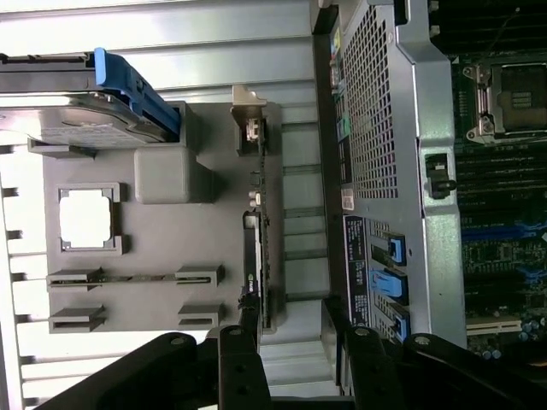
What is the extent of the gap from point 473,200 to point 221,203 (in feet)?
0.74

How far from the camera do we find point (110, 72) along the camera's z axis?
0.15 m

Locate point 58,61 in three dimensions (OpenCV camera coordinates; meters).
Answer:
(-0.100, -0.069, 0.156)

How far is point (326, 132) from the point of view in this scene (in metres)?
0.29

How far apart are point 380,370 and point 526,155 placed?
0.30 m

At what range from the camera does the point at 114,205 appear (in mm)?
299

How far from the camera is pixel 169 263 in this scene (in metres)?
0.31

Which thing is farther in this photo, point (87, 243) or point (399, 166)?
point (87, 243)

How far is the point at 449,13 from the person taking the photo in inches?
11.23

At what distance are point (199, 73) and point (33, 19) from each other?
0.16m

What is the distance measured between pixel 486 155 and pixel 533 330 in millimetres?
164

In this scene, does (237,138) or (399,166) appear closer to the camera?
(399,166)

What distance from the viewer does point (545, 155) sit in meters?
0.29

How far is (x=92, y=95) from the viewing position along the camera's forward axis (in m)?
0.16

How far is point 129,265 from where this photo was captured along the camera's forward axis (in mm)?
307

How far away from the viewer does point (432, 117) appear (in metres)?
0.14

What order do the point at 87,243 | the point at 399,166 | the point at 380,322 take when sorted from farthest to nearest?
the point at 87,243 > the point at 380,322 > the point at 399,166

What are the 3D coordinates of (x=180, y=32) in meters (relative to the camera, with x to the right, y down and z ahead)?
(-0.085, -0.163, 0.308)

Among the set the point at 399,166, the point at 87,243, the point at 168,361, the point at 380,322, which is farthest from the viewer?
the point at 87,243

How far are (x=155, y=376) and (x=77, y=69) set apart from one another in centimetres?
14.2

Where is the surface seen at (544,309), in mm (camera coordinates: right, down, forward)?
(247, 91, 302)

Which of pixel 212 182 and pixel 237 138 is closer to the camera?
pixel 237 138

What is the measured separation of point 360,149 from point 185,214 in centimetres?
16.6
